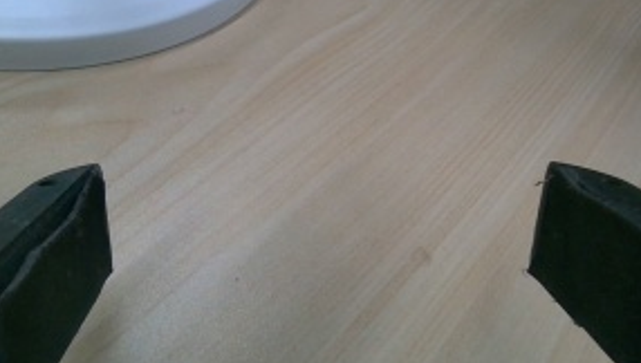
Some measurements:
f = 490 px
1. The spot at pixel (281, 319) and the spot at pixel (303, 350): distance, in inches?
They're about 0.4 in apart.
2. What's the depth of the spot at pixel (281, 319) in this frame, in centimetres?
Close to 12.6 cm.
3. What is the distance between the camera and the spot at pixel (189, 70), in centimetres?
15.8 cm.
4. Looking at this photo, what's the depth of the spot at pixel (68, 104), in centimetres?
About 13.8 cm from the camera.
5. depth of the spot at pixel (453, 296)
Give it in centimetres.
I'd say 14.5 cm.
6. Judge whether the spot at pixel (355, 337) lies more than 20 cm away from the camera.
No
